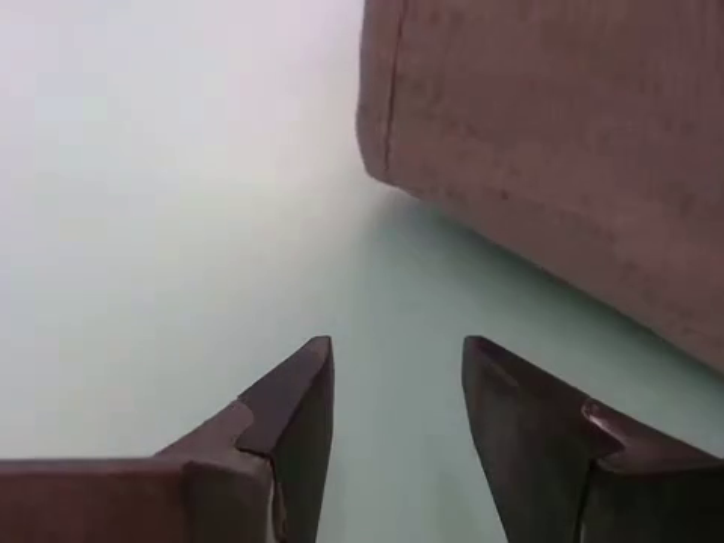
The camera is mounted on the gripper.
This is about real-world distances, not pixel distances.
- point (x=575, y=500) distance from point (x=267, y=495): 1.5 inches
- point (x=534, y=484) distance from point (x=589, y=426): 0.5 inches
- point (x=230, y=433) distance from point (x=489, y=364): 1.9 inches
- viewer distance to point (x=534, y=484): 2.9 inches
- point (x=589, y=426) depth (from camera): 2.6 inches
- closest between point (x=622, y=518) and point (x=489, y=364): Point (x=622, y=518)
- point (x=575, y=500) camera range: 2.4 inches
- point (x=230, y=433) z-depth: 2.5 inches
